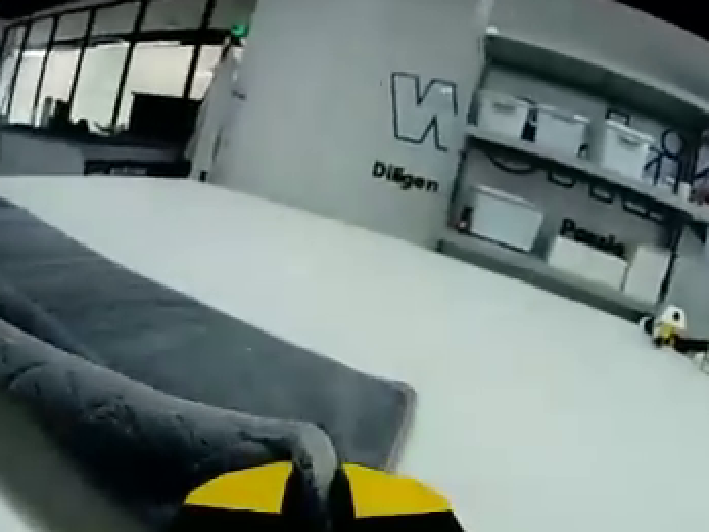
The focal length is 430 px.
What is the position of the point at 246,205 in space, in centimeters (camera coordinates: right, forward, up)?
(-27.3, 107.0, 15.4)

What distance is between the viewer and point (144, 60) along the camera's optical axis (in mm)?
3912

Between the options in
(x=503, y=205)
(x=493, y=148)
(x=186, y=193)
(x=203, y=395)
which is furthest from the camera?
(x=493, y=148)

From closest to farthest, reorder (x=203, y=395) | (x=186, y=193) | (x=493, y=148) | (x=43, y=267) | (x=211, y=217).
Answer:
1. (x=203, y=395)
2. (x=43, y=267)
3. (x=211, y=217)
4. (x=186, y=193)
5. (x=493, y=148)

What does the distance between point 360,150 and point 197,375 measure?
2.701 meters

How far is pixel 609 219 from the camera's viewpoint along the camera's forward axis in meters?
2.396

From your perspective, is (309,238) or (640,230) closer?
(309,238)

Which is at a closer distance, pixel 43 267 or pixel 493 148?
pixel 43 267

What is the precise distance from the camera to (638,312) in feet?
7.545

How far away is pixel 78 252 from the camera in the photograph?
1.357 ft

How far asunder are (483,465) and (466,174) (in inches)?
100.86

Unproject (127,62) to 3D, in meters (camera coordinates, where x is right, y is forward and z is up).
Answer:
(-2.477, 3.971, 2.310)

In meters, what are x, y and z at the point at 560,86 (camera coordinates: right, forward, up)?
(1.343, 2.373, 1.126)

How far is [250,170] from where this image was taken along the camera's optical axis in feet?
9.696

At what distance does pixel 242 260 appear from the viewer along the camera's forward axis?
58.9cm

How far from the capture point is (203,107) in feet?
8.700

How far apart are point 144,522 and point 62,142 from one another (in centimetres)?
269.5

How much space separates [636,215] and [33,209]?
2930 millimetres

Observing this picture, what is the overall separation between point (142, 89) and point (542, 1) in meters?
3.918

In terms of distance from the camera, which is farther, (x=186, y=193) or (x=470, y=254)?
(x=470, y=254)

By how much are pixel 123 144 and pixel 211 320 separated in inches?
100.24

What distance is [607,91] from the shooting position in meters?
2.166

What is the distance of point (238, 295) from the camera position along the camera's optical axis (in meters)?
0.457
